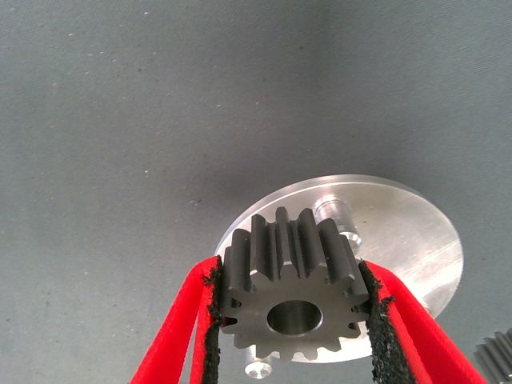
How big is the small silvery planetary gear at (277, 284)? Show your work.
True span ≈ 3.8 cm
Edge pixels: (222, 284), (364, 284)
Apparent span = 364 − 222 = 142 px
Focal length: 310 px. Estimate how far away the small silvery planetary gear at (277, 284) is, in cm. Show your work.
Depth = focal length × true span / apparent span = 310 × 3.8 / 142 = 8.3 cm
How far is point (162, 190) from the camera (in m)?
0.141
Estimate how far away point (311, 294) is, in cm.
8.0
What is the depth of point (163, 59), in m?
0.113
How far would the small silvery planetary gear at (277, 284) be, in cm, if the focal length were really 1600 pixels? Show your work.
Depth = focal length × true span / apparent span = 1600 × 3.8 / 142 = 42.8 cm
